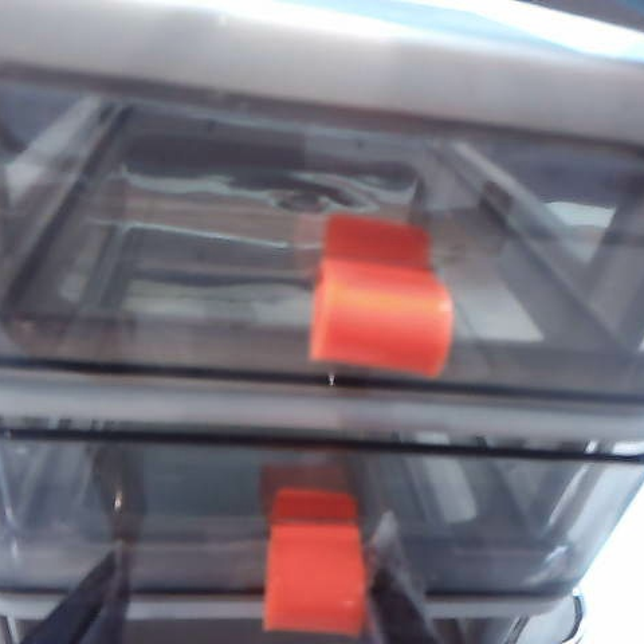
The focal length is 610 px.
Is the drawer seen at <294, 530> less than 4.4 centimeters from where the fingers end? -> Yes.
